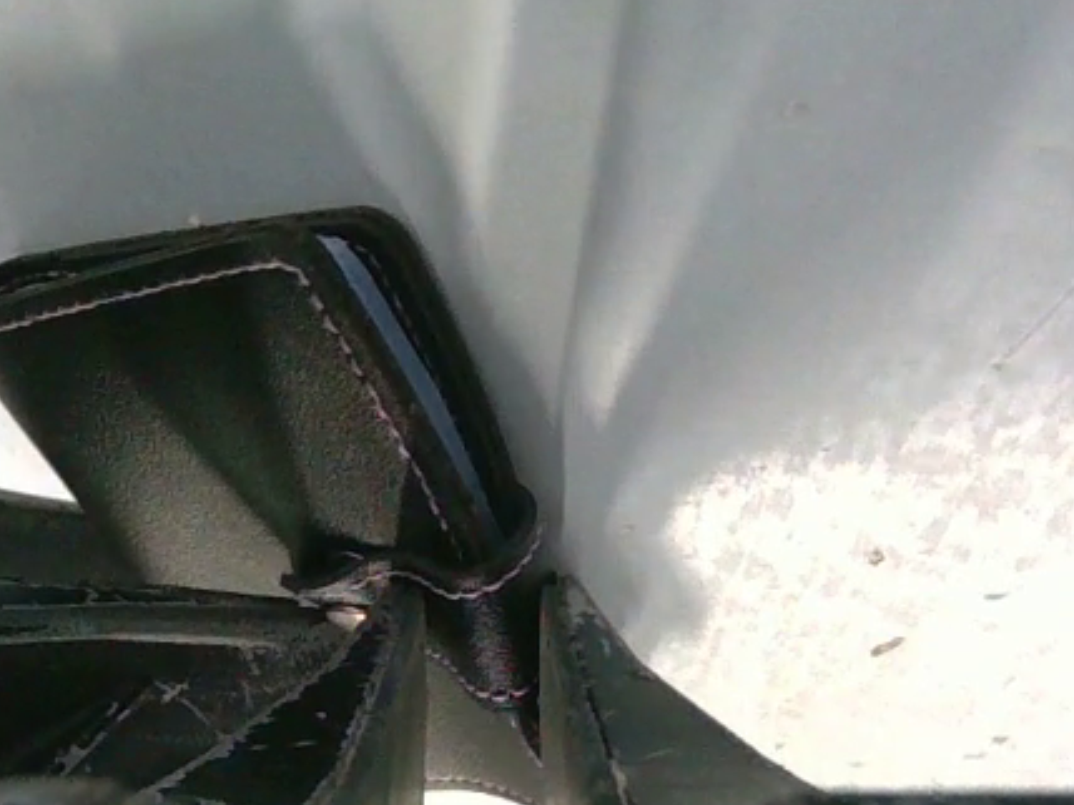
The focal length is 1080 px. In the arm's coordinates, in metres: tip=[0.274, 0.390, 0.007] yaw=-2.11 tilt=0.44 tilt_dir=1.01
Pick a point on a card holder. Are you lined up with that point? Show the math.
Card holder: at (217, 410)
Where the gripper would land: (481, 600)
Error right in the image ≈ -0.029 m
Error up in the image ≈ 0.035 m
Image right, in the arm's axes = (cos(yaw), sin(yaw)) = (cos(-2.11), sin(-2.11)) = (-0.513, -0.858)
Image up, in the arm's axes = (-sin(yaw), cos(yaw)) = (0.858, -0.513)
Move = error right * image right + error up * image up = -0.029 * (-0.513, -0.858) + 0.035 * (0.858, -0.513) = (0.045, 0.007) m
Goal = tip + move = (0.274, 0.390) + (0.045, 0.007) = (0.319, 0.397) m
Distance to move = sqrt(0.045^2 + 0.007^2) = 0.046 m
Lined up (within 0.02 m)? 0.046 >= 0.02, so no
